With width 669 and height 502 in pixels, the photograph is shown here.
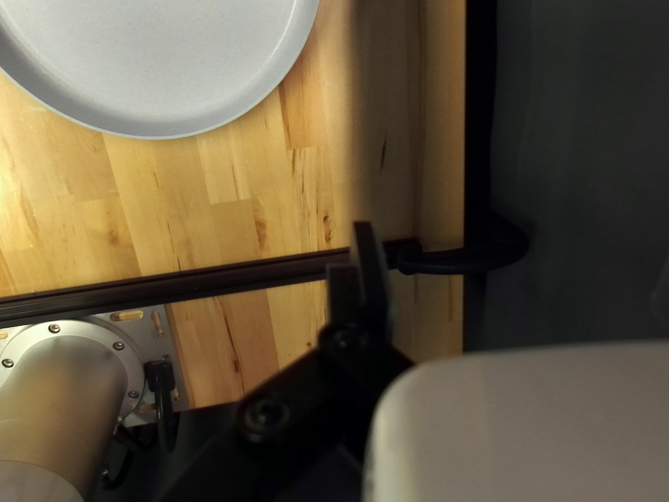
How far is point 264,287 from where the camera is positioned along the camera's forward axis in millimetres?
441

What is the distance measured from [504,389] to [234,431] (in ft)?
0.158

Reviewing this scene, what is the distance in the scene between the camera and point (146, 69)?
0.370 metres

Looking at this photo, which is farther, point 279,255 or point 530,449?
point 279,255

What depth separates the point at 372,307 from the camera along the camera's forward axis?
0.355 feet

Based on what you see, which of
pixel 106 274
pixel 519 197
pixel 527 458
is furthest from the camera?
pixel 519 197

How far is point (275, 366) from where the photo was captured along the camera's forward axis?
49.8cm

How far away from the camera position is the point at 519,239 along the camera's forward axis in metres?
0.463

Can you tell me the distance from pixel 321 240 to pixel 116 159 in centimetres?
18.3

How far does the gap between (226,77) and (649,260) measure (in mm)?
338

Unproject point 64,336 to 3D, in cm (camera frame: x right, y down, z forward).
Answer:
(-23.5, 7.4, 42.9)

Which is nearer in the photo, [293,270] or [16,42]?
[16,42]

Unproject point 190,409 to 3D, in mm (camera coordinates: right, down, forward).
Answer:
(-145, 159, 500)

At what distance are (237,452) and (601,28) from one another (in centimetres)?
40.9

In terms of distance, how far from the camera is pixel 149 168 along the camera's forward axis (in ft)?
1.319

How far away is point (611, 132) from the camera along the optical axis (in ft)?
1.256

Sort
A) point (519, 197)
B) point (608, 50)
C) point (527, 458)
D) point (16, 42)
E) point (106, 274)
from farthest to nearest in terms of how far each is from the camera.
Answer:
point (519, 197) > point (106, 274) > point (608, 50) > point (16, 42) > point (527, 458)

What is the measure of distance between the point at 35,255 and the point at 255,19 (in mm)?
263

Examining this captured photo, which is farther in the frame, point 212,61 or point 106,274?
point 106,274

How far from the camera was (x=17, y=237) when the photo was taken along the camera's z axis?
0.406 meters

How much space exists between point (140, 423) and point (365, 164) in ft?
1.079

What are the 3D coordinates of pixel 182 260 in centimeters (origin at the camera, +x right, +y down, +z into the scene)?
(-13.3, 0.9, 43.8)

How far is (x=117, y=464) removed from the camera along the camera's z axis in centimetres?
52.3
